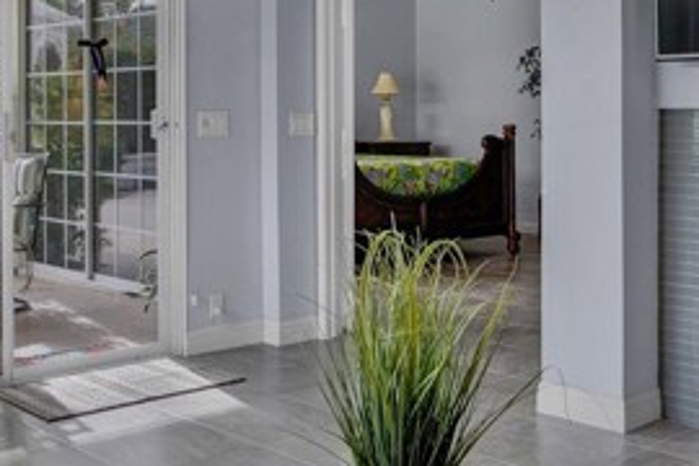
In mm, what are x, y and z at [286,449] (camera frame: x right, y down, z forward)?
(-214, 727, 3600)

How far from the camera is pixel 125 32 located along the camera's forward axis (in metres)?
5.08

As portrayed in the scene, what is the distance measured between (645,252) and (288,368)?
1.71 metres

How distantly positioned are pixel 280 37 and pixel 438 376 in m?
3.74

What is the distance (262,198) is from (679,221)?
6.98 ft

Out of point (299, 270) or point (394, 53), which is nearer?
point (299, 270)

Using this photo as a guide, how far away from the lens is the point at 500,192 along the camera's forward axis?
27.4ft

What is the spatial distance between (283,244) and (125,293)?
2.83ft

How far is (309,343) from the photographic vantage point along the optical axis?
5.24 meters

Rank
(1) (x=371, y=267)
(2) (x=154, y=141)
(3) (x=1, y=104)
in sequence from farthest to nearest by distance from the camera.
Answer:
1. (2) (x=154, y=141)
2. (3) (x=1, y=104)
3. (1) (x=371, y=267)

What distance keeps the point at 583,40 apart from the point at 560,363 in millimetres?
1209

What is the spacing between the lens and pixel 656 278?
12.7 ft

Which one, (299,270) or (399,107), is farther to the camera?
(399,107)

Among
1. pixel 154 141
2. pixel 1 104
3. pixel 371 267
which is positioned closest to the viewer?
pixel 371 267

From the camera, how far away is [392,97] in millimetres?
10569

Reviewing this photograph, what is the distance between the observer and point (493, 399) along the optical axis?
14.1 feet

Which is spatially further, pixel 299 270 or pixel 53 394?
pixel 299 270

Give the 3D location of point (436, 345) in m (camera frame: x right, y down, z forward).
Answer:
(0.12, 0.16, 1.50)

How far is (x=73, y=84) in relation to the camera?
17.4 feet

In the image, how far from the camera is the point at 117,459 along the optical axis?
348 cm

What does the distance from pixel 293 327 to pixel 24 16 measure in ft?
7.11

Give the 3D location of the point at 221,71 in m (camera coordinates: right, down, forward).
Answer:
(-0.62, -0.78, 4.98)

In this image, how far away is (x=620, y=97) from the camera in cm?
364
